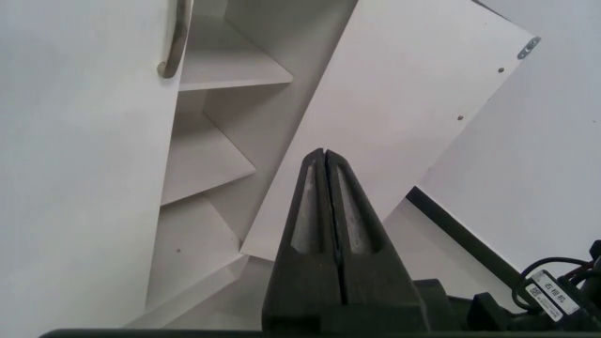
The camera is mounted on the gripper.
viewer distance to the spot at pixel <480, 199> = 46.9 inches.
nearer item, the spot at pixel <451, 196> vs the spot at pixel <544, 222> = The spot at pixel <544, 222>.
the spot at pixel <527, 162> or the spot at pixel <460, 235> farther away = The spot at pixel <460, 235>.
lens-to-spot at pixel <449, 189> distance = 50.0 inches.
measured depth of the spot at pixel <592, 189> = 36.2 inches.
